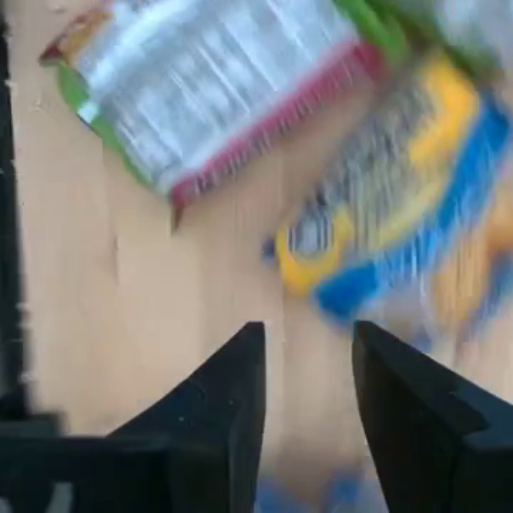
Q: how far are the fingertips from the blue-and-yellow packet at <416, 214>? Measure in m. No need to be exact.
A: 0.10 m, roughly.
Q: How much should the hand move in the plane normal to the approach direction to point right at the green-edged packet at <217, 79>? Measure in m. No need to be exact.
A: Move the gripper 0.03 m left and 0.06 m up.
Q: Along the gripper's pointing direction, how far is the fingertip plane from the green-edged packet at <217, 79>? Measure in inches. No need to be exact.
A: Looks like 4 in.
